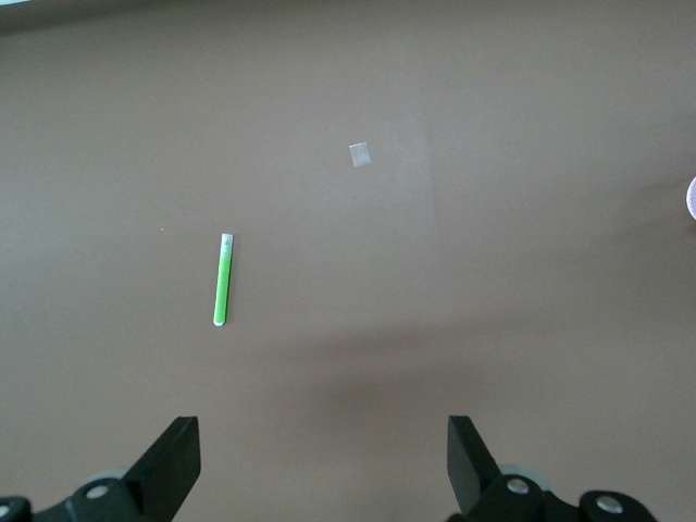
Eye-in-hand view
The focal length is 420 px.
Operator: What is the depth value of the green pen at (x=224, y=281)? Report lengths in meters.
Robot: Roughly 0.599 m
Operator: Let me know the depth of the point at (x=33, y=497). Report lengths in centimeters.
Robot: Roughly 65.1 cm
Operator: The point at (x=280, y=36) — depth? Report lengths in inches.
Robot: Roughly 22.7 in
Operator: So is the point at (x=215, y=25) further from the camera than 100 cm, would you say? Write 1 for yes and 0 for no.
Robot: 0
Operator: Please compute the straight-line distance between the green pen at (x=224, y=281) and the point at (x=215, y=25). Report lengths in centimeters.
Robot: Roughly 35.7 cm
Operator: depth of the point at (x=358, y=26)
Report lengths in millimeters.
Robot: Roughly 567 mm
